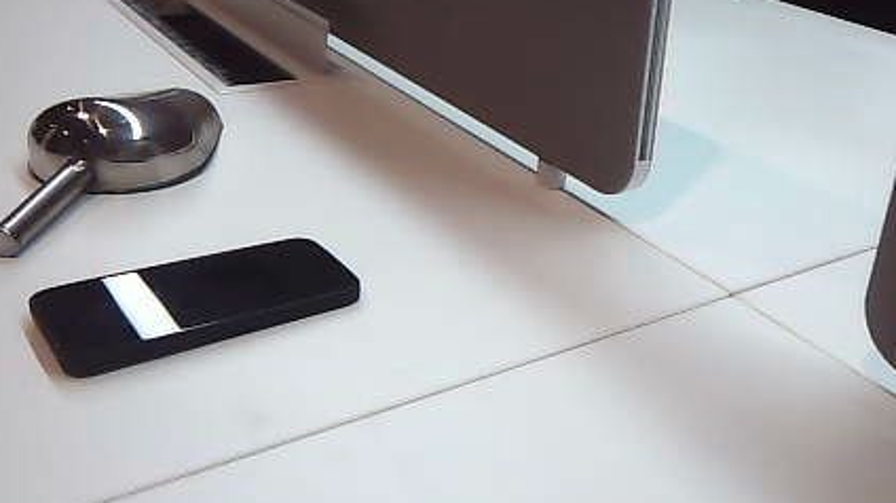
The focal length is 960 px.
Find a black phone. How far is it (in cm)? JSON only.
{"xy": [110, 322], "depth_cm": 51.3}
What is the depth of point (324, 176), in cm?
72.4
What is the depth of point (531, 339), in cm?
55.0
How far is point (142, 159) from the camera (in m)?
0.677
